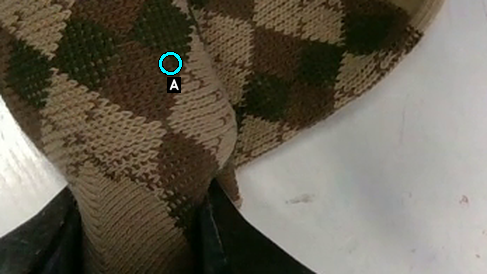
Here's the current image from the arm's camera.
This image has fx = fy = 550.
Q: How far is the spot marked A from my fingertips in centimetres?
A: about 4.8 cm
